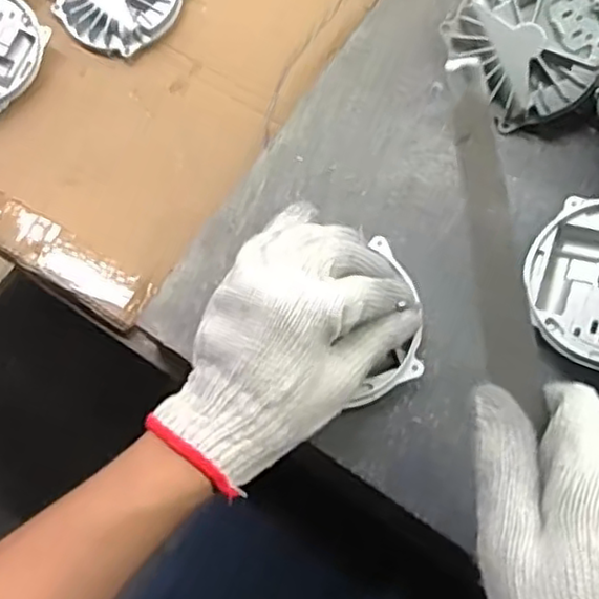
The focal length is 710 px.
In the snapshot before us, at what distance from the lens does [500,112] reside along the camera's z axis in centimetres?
49.9

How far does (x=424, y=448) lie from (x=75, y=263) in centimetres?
29.6

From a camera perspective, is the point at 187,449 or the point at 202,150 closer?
the point at 187,449

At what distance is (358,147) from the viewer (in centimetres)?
51.1

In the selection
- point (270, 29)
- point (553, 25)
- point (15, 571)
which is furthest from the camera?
point (270, 29)

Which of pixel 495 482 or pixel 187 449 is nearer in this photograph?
pixel 495 482

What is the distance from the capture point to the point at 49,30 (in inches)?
23.59

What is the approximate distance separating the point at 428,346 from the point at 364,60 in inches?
8.88

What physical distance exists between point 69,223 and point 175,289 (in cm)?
14.6

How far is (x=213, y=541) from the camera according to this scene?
0.58 metres

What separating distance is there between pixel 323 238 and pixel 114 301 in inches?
8.02

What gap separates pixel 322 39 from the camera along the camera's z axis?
580 mm

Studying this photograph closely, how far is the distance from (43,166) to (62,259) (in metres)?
0.09

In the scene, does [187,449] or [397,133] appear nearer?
[187,449]

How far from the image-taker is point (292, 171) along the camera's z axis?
0.50m

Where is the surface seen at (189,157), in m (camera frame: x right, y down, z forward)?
(-0.094, -0.121, 0.594)

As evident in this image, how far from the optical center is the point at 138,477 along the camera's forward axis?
391mm

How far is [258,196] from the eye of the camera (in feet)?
1.64

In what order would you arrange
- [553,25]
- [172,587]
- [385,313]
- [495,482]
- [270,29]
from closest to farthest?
[495,482]
[385,313]
[553,25]
[172,587]
[270,29]

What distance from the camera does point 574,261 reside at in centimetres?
46.3

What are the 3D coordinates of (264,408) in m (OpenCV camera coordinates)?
(-0.018, 0.056, 0.385)

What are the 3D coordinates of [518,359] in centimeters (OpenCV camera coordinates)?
(10.4, 2.7, 34.3)
